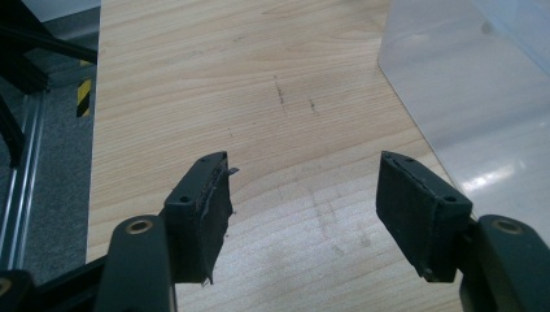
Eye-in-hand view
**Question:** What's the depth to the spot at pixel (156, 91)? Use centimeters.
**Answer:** 23.5 centimeters from the camera.

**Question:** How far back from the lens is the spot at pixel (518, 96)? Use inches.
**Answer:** Somewhere near 4.5 inches.

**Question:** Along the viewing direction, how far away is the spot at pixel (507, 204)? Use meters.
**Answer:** 0.144 meters from the camera.

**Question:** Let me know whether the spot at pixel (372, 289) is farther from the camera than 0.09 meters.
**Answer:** Yes.

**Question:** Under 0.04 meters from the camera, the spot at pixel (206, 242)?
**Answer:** No.

